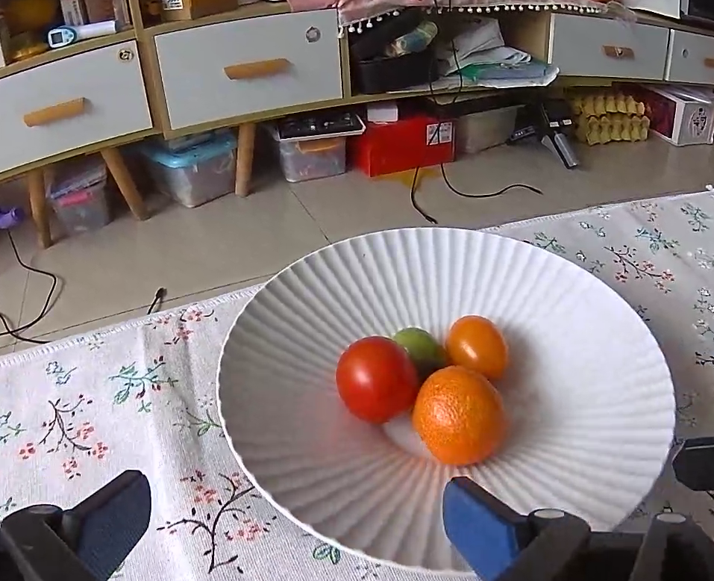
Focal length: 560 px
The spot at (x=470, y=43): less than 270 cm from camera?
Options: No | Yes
Yes
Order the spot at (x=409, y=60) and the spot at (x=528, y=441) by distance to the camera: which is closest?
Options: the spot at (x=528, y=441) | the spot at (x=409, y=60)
the spot at (x=528, y=441)
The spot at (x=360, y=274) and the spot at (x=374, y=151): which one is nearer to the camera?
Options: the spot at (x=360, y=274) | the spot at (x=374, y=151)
the spot at (x=360, y=274)
